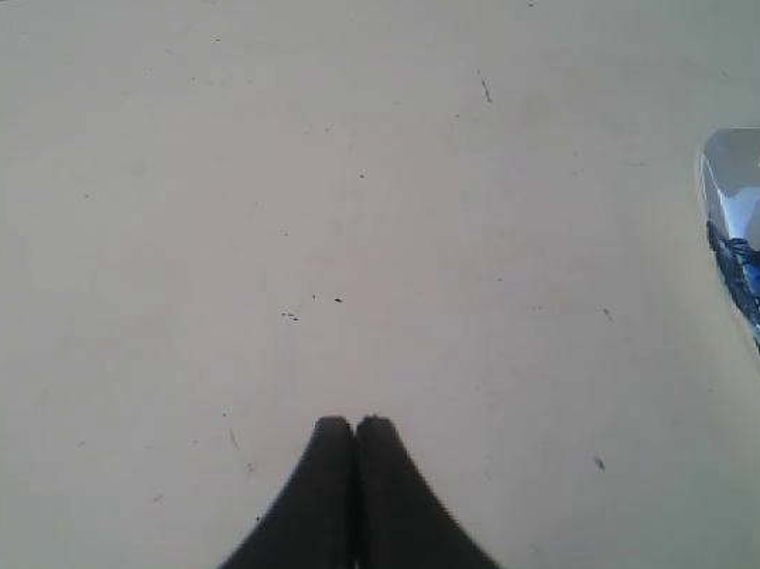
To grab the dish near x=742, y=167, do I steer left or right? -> right
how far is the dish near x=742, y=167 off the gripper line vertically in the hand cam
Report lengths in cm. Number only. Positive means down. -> -0.6
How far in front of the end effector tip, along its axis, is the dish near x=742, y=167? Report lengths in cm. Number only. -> 23.5
